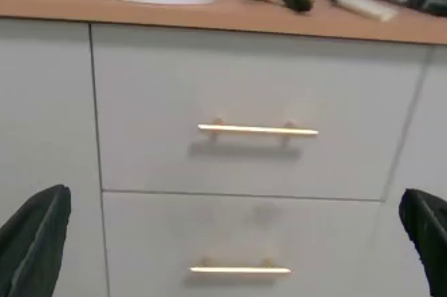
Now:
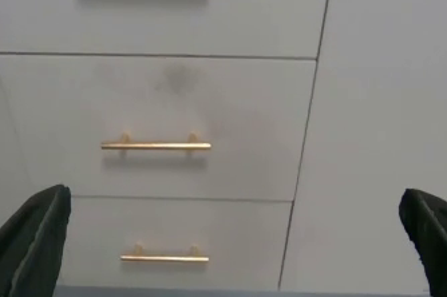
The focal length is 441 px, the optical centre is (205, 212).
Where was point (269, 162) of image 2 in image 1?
[331, 280]
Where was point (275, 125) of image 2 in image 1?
[340, 250]
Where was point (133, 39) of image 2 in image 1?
[231, 183]
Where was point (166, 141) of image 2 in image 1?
[244, 263]
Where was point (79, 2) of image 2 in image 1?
[191, 154]
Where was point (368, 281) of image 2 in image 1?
out of view
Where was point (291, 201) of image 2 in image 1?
out of view
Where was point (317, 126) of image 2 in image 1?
[375, 251]
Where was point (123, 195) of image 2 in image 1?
out of view
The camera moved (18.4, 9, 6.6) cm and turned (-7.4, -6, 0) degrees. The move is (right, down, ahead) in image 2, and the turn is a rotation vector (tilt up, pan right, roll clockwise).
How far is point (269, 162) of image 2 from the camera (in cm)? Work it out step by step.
Same point in image 1: (331, 280)
Lens distortion: small
Without the rotation = (331, 280) rotated by (7.4, 6, 0) degrees = (381, 224)
Disparity in x = 381 - 269 = 112 px
Pixels from centre = 381 - 205 = 176 px
Depth = (focal length × move right - pixels from centre × move ahead) / disparity = (441 × 18.4 - 176 × 6.6) / 112 = (8114.4 - 1161.6) / 112 = 6952.8 / 112 = 62.1 cm
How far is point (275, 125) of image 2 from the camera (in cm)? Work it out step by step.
Same point in image 1: (340, 250)
Lens distortion: small
Without the rotation = (340, 250) rotated by (7.4, 6, 0) degrees = (392, 193)
Disparity in x = 392 - 275 = 117 px
Pixels from centre = 392 - 205 = 187 px
Depth = (focal length × move right - pixels from centre × move ahead) / disparity = (441 × 18.4 - 187 × 6.6) / 117 = (8114.4 - 1234.2) / 117 = 6880.2 / 117 = 58.8 cm
